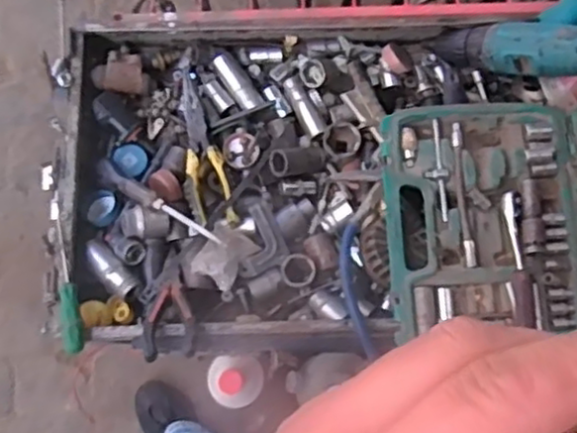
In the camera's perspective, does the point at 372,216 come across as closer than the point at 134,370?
Yes

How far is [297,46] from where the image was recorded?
31.49 inches

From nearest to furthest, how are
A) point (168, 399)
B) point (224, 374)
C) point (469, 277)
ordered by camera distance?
point (469, 277), point (224, 374), point (168, 399)

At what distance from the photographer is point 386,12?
2.553 ft

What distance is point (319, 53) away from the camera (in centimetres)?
79.5

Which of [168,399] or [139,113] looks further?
[168,399]

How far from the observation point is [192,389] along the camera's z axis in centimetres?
139.9

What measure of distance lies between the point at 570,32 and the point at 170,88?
1.430 feet

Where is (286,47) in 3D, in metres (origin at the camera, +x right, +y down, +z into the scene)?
(-0.002, -0.198, 0.803)

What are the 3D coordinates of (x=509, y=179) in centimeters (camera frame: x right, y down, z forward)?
(22.5, -3.7, 69.9)

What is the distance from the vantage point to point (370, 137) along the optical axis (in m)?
0.75

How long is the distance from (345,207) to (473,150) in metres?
0.15

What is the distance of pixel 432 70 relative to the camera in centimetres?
78.2

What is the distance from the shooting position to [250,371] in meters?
1.20

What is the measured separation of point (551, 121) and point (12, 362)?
45.65 inches

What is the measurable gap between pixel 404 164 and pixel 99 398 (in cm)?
94.3

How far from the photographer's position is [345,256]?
691 mm

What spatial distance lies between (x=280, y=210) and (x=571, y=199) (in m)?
0.30

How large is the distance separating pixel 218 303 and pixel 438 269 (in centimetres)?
23.8

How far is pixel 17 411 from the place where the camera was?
139.9 centimetres

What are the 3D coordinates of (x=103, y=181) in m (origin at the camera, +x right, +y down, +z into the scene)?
(-0.205, -0.038, 0.768)

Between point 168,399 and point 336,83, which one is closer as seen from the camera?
point 336,83

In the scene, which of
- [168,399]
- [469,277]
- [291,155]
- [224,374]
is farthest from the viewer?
[168,399]
